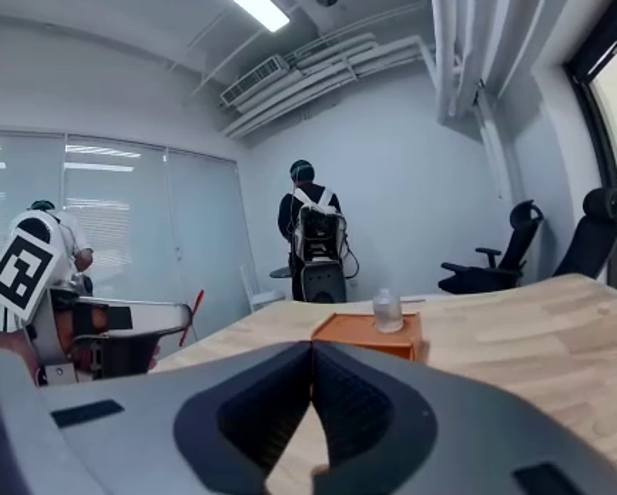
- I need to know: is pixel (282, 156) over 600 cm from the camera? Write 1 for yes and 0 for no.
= 0
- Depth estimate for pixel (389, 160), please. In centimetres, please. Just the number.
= 211
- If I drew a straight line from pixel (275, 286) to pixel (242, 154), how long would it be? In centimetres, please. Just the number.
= 200
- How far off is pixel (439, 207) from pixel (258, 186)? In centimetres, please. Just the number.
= 231
